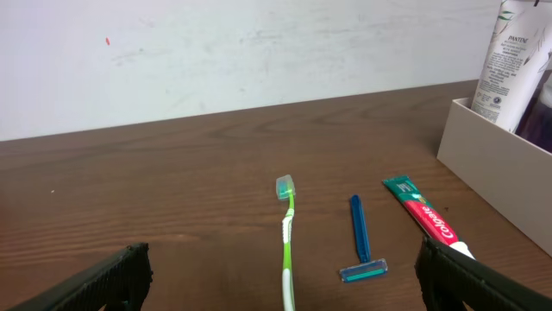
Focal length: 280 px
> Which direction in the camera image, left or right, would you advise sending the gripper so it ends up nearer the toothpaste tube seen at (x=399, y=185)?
right
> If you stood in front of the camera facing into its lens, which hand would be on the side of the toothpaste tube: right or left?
left
